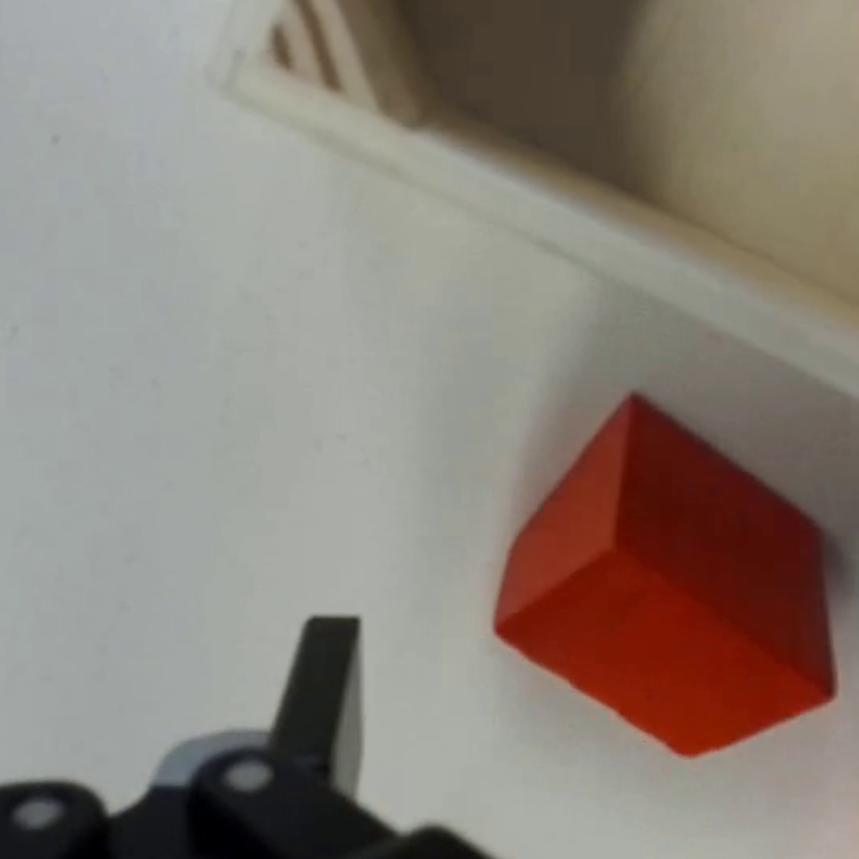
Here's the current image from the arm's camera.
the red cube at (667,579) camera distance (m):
0.155
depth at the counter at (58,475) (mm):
193
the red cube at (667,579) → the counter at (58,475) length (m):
0.101
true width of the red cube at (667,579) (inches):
2.0
